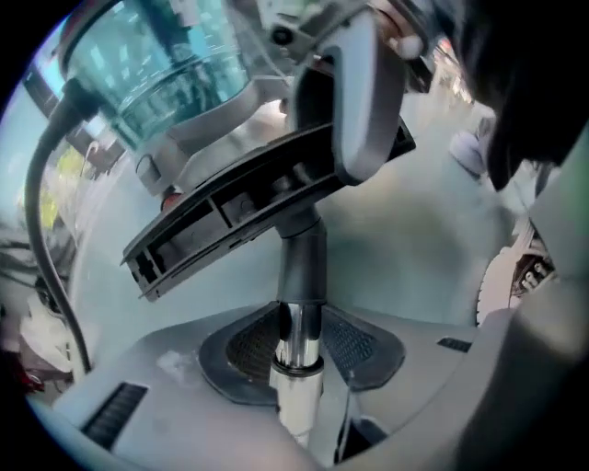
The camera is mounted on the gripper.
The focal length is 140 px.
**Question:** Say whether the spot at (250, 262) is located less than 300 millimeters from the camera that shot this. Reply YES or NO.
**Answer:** YES

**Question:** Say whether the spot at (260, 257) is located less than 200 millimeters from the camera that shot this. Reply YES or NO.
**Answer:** YES

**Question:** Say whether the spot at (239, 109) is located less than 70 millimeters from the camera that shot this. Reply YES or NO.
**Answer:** NO

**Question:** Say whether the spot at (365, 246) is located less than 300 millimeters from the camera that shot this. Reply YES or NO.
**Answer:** YES

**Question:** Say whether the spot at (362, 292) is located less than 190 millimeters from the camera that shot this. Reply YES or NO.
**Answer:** YES

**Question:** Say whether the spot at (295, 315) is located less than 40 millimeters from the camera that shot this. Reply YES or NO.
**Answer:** NO

